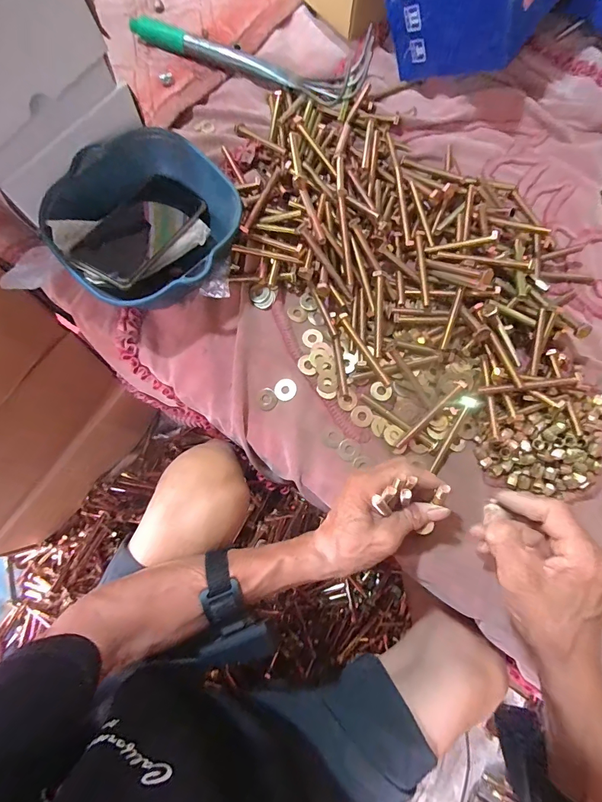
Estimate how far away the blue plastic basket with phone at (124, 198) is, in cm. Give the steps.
Edge pixels: (76, 153), (205, 282)
True size across the view: about 20.8 cm
Apparent size = sqrt((205 - 76)^2 + (282 - 153)^2) = 182 px
Focal length: about 380 px
Depth = focal length * true size / apparent size = 380 * 20.8 / 182 = 43.4 cm
